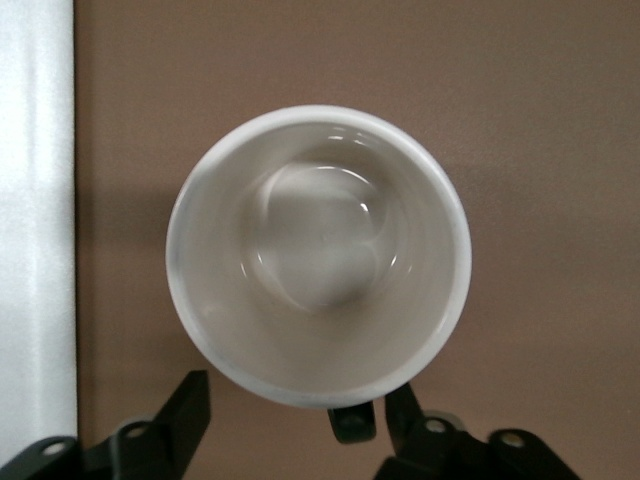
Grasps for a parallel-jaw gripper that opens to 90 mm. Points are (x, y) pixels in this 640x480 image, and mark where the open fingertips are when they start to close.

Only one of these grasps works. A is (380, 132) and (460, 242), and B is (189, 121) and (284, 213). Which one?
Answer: B

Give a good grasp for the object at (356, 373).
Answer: [[362, 272], [425, 390]]

